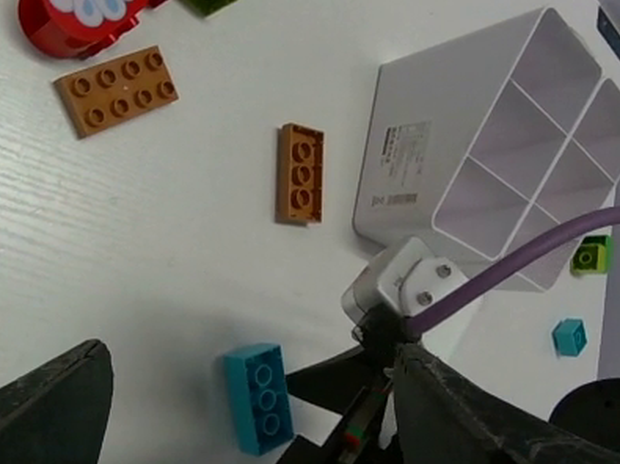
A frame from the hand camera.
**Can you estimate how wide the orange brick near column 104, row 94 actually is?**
1.2 in.

